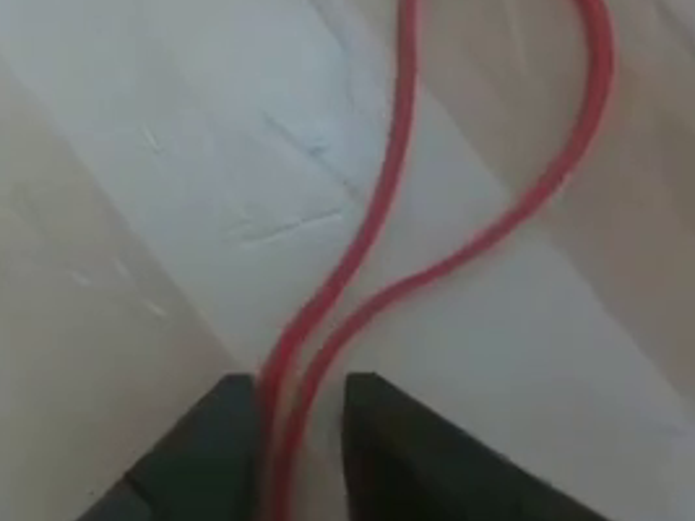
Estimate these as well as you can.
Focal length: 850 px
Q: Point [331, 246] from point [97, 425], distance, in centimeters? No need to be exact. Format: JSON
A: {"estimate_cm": 4}
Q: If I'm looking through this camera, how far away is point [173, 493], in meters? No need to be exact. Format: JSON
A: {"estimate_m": 0.07}
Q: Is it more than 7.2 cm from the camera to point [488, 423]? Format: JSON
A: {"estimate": true}
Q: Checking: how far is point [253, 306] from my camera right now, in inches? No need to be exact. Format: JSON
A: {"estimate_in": 4}
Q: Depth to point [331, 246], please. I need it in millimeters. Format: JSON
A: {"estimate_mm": 109}
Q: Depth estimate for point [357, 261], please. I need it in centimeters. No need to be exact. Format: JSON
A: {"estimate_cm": 11}
